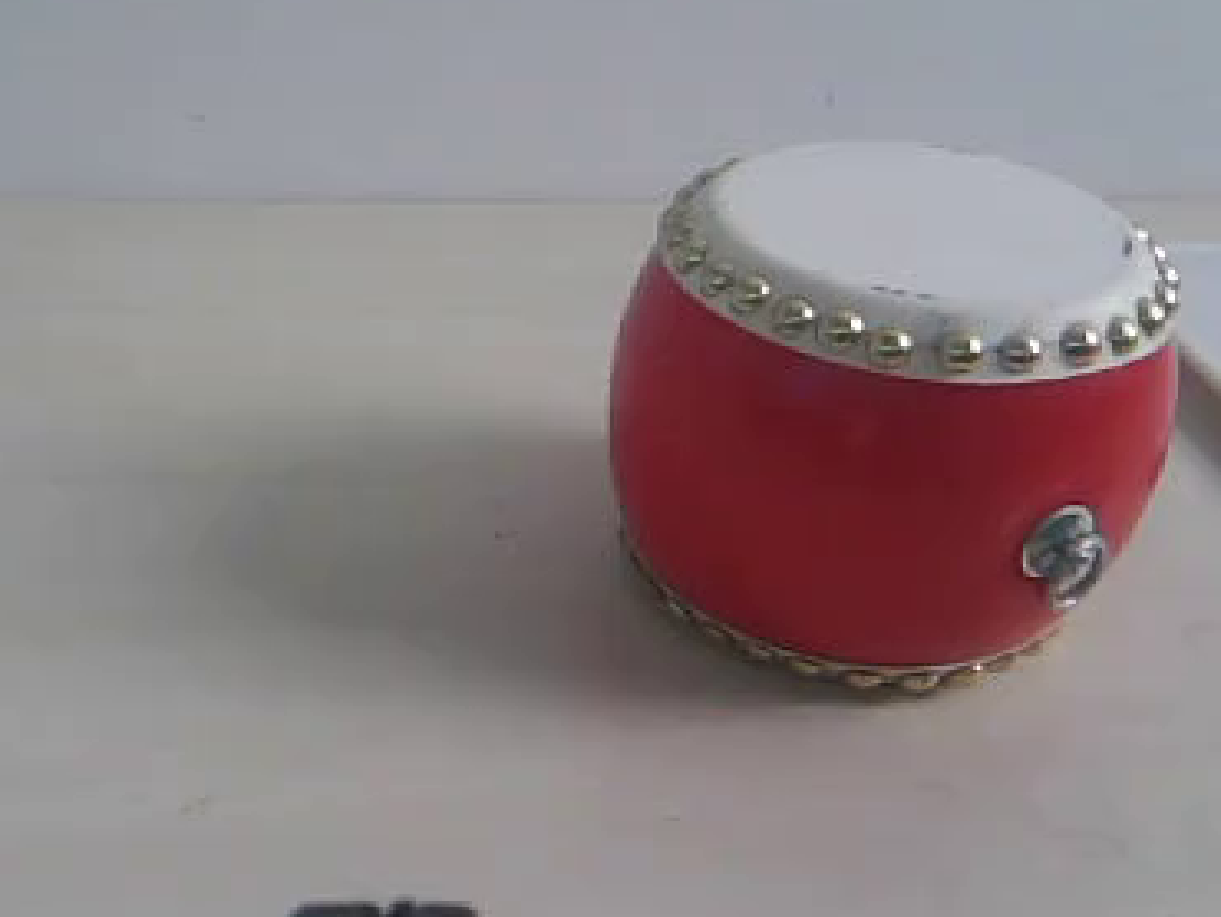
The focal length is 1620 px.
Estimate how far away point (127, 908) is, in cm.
34.8
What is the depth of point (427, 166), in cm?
64.7
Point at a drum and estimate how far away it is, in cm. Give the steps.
Position in the image: (886, 417)
Edges: (611, 370), (1167, 463)
Size in the image = sqrt((1167 - 611)**2 + (463 - 370)**2) = 564 px
Real size ~ 13.3 cm
Depth = focal length * real size / size in the image = 1620 * 13.3 / 564 = 38.2 cm
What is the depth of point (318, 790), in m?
0.379
